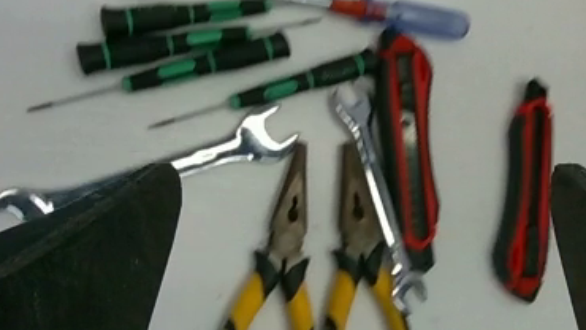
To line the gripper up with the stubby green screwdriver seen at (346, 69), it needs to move 20 millimeters to the left.
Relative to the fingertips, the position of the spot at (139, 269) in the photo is lower.
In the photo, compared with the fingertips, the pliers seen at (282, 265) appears lower.
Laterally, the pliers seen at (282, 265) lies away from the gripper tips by 55 millimeters to the left.
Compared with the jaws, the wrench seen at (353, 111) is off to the left.
